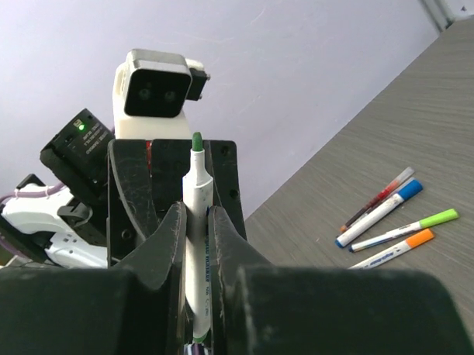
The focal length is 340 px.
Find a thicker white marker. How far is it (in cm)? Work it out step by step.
Position in the image: (412, 187)
Endpoints: (336, 244), (419, 183)
Size in the image = √((419 − 336)² + (244 − 183)²) = 103 px
Physical size ≈ 14.2 cm
Distance from the camera = focal length × physical size / size in the image = 340 × 14.2 / 103 = 46.9 cm
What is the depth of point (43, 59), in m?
0.669
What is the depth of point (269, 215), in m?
0.709
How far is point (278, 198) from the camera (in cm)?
73.1
